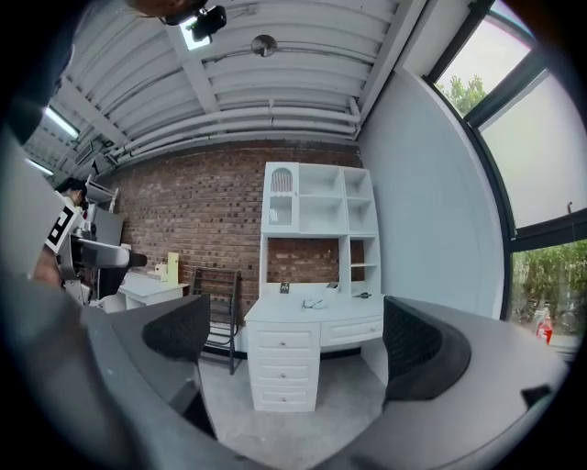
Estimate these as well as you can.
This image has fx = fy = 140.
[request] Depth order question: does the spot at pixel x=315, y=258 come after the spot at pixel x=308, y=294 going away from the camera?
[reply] yes
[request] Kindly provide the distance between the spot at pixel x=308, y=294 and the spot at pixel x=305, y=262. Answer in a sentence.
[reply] From the spot at pixel x=308, y=294 to the spot at pixel x=305, y=262 it is 1.1 ft.
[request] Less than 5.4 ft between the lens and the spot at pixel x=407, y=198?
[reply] yes
